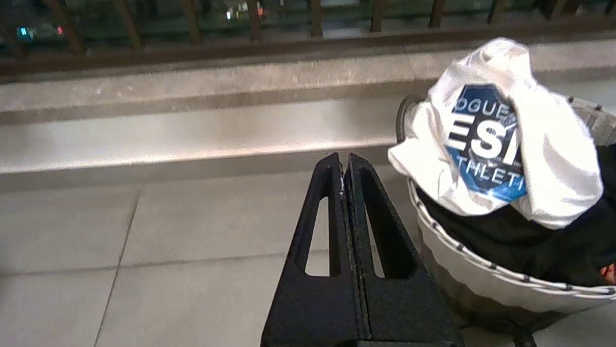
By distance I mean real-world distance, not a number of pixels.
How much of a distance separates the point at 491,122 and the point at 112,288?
2.654ft

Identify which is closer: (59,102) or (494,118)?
(494,118)

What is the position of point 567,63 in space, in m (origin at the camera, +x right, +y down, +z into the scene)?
(0.556, -0.236, 0.793)

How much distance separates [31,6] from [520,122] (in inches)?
36.11

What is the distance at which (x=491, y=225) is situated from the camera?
1.607 feet

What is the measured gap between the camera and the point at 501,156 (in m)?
0.469

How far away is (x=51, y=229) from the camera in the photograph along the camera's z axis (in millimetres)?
919

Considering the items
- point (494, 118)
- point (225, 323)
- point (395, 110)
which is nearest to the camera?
point (494, 118)

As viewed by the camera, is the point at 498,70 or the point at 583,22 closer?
the point at 498,70

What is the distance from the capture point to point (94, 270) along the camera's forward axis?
33.08 inches

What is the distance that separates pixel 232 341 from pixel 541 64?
34.00 inches

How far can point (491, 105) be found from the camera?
479mm

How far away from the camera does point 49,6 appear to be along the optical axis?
72.9cm

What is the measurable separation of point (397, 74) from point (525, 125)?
38.1 centimetres

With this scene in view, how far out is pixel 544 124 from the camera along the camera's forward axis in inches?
17.81

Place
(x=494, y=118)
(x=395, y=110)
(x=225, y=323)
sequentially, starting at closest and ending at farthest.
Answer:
(x=494, y=118) < (x=225, y=323) < (x=395, y=110)

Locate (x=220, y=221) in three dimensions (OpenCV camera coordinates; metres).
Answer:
(-0.214, 0.118, 0.910)

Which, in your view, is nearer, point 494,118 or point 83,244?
point 494,118

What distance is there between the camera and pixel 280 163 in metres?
0.969

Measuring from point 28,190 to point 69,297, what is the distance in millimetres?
380

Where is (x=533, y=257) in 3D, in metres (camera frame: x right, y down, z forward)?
(0.302, 0.113, 0.492)

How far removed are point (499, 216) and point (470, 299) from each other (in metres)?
0.165

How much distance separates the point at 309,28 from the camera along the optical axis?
0.810 metres
